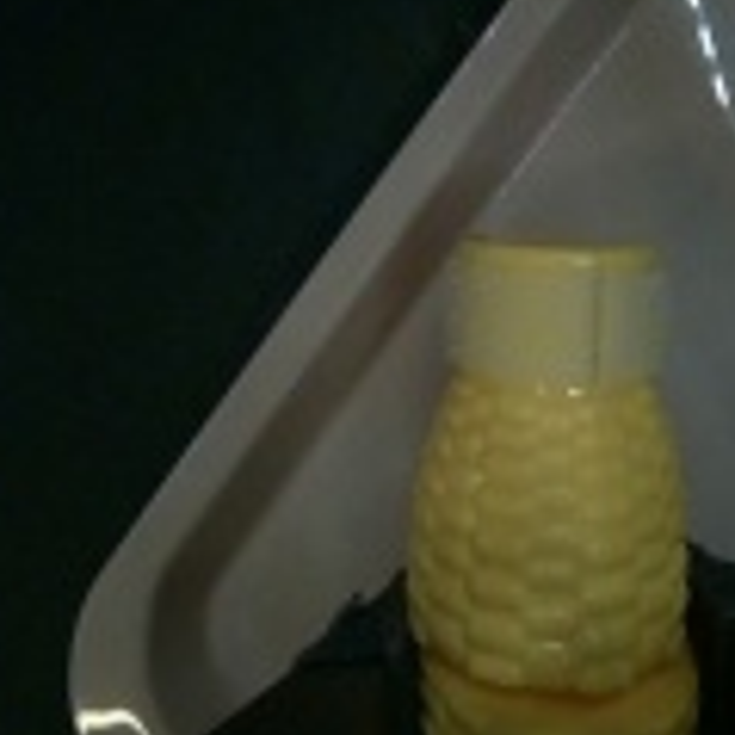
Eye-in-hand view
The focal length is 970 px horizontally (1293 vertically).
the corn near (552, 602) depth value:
3.9 in
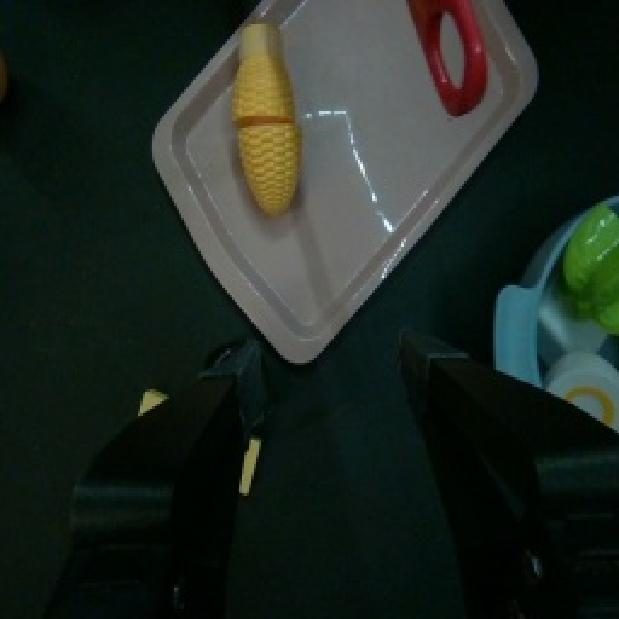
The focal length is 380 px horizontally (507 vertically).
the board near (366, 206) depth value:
8.8 in
